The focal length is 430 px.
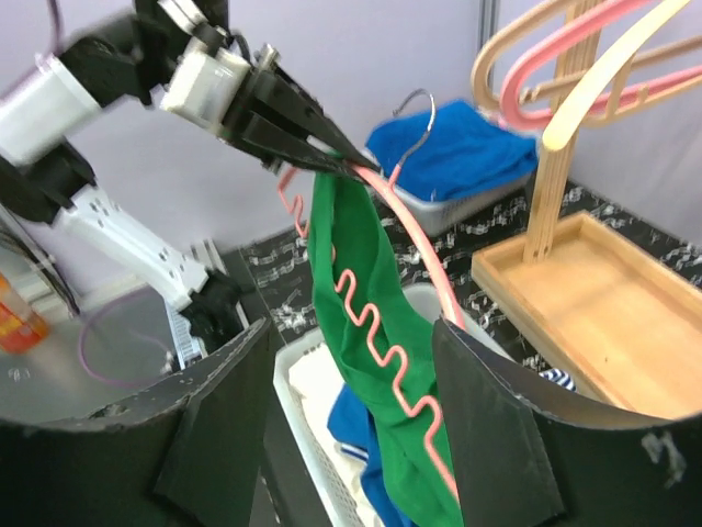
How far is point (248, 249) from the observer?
0.915 metres

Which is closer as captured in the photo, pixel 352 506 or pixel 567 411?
pixel 567 411

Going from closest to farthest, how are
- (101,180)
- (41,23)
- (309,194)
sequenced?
(41,23), (101,180), (309,194)

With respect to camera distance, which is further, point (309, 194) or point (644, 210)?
point (309, 194)

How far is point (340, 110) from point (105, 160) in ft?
1.523

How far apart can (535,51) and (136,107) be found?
2.168ft

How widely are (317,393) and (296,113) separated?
0.345 meters

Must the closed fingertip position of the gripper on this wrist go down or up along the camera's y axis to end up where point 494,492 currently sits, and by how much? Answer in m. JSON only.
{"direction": "down", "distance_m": 0.023}

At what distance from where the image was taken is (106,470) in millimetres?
52

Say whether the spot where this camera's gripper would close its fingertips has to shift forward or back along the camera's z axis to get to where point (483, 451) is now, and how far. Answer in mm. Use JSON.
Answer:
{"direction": "back", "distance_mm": 63}

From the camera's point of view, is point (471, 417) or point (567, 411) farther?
point (471, 417)

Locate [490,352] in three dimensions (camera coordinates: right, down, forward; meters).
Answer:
(0.033, 0.020, 0.103)

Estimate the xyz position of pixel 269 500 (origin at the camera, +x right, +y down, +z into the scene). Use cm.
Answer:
(-10.8, 29.2, 53.7)

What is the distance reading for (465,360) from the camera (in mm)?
101

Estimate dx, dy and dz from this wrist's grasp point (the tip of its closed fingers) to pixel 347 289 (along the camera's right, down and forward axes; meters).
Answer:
(-0.006, 0.001, 0.271)

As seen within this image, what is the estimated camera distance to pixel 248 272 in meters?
0.864

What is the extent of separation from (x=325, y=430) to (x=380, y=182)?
31.7cm

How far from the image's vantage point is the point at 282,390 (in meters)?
0.537

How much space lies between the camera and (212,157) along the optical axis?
85.0cm

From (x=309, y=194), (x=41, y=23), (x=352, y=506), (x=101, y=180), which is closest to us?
(x=352, y=506)

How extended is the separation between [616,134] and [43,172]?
0.916 metres

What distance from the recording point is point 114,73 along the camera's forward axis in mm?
383

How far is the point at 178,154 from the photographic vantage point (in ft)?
2.679

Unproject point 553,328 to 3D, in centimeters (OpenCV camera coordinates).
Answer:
(28.1, 8.6, 60.8)

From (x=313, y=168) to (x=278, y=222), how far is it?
2.019 ft

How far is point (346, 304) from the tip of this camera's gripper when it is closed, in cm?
26.8

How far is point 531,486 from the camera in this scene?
0.209 feet
